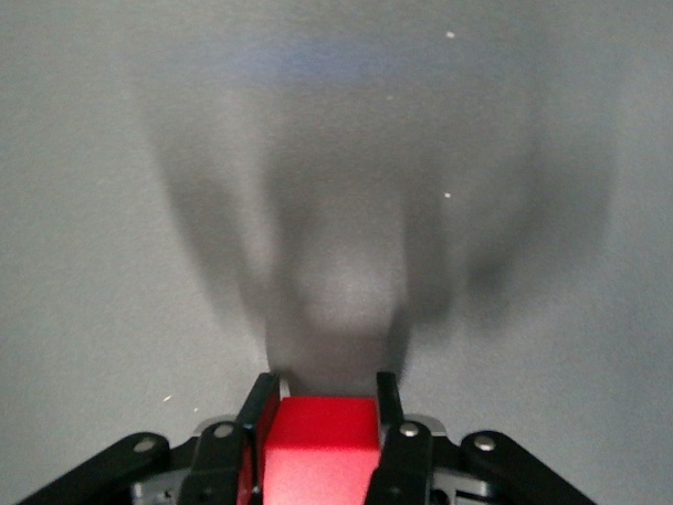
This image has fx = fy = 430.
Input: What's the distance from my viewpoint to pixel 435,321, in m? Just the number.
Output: 0.151
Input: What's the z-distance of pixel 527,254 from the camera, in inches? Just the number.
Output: 5.5
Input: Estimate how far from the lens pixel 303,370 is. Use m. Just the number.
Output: 0.162
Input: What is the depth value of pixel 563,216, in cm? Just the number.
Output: 13.3
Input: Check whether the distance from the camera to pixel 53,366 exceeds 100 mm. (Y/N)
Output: Y
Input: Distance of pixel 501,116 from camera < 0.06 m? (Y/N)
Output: N
